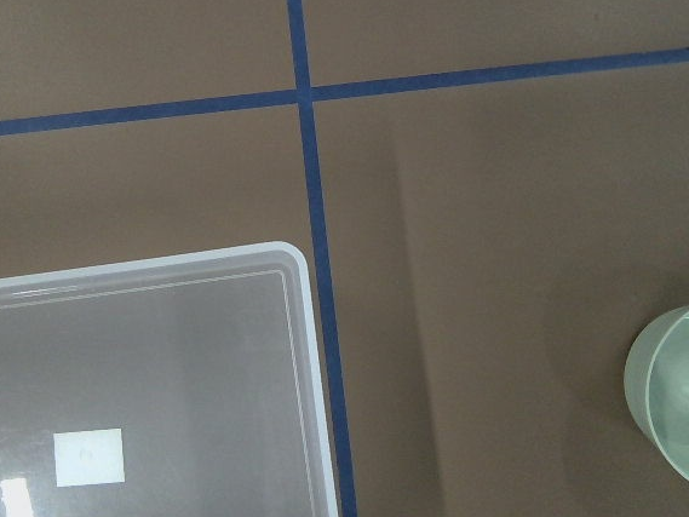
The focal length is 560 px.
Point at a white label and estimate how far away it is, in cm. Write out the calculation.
Pixel: (90, 457)
Opposite edges: (54, 461), (123, 455)
Span in the image = sqrt((123 - 54)**2 + (461 - 455)**2) = 69 px
True span ~ 4.6 cm
Depth = focal length * true span / span in the image = 560 * 4.6 / 69 = 37.3 cm
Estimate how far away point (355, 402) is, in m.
0.37
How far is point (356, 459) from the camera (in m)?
0.37
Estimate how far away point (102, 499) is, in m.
0.37
